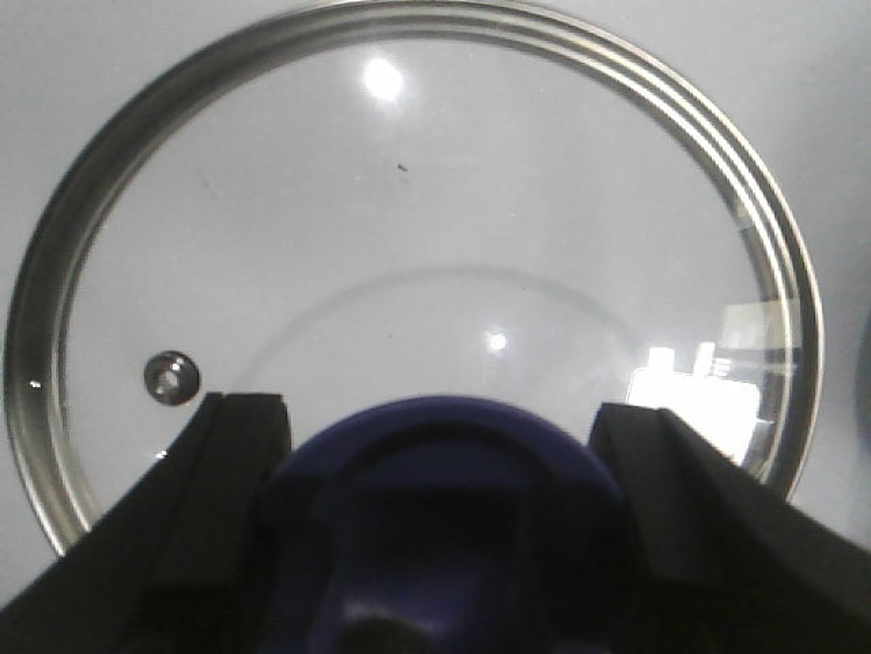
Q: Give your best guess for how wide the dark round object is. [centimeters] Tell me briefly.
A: Roughly 1.9 centimeters.
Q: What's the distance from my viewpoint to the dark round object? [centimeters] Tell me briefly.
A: 23.8 centimeters, roughly.
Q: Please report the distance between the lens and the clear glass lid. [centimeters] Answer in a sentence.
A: It's about 23.0 centimeters away.
